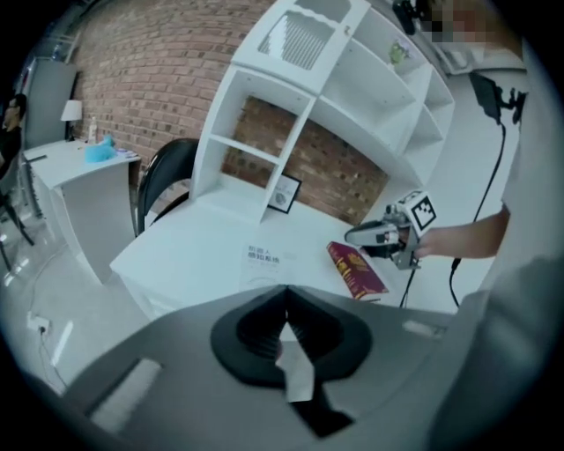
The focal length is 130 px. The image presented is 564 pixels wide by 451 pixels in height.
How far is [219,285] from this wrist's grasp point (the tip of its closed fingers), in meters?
0.213

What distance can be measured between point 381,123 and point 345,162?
301 mm

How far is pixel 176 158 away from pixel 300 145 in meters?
0.592

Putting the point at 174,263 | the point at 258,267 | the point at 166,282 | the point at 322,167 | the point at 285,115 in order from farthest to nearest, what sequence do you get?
1. the point at 322,167
2. the point at 285,115
3. the point at 258,267
4. the point at 174,263
5. the point at 166,282

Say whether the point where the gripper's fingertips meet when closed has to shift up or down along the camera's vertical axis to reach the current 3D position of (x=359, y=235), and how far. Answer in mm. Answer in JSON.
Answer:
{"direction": "up", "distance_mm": 25}

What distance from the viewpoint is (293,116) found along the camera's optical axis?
591 mm

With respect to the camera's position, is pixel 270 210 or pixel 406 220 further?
pixel 270 210

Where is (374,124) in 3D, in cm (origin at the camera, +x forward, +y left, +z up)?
(56.5, -51.1, 54.8)

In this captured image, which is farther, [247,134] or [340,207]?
[340,207]

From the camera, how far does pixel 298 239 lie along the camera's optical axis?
1.841 feet

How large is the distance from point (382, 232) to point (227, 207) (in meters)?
0.508

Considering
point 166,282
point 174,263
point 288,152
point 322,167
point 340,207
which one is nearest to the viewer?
point 166,282

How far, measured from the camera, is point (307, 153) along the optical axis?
2.271ft

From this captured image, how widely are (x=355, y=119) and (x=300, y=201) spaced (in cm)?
53.8

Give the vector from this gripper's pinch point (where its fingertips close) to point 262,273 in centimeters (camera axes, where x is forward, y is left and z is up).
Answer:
(21.4, 6.2, -8.0)

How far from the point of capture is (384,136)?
49.0 cm

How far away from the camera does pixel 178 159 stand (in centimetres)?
33.0

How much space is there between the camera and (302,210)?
76.9cm

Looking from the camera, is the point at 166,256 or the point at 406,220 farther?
the point at 166,256

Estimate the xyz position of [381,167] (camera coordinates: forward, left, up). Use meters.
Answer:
(0.688, -0.608, 0.335)

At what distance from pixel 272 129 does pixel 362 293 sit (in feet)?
2.683

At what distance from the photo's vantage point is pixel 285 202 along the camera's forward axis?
0.725 meters

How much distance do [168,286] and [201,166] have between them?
388 millimetres

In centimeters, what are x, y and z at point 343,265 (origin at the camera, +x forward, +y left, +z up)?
(46.6, -22.6, -16.8)

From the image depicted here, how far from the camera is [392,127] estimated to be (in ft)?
1.464

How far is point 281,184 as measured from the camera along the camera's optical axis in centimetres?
69.0

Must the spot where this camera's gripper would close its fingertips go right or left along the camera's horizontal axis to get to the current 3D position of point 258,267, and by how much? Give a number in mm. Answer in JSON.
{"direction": "left", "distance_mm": 73}
